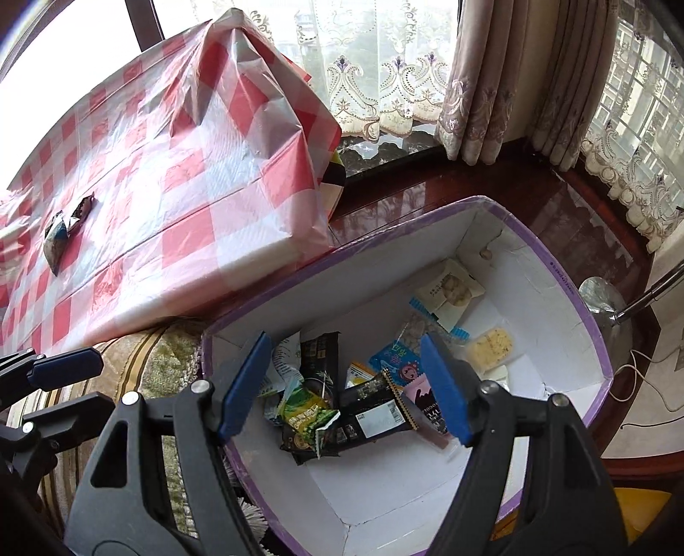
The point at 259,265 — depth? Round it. About 19 centimeters.
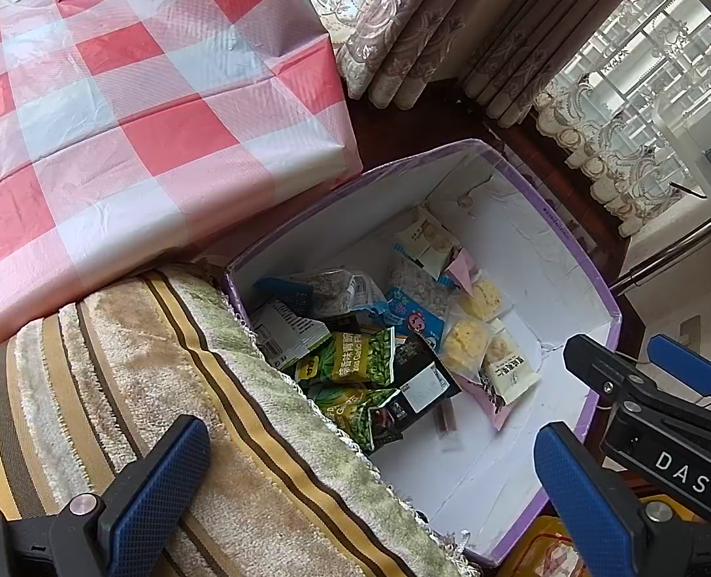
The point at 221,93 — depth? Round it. About 23 centimeters.
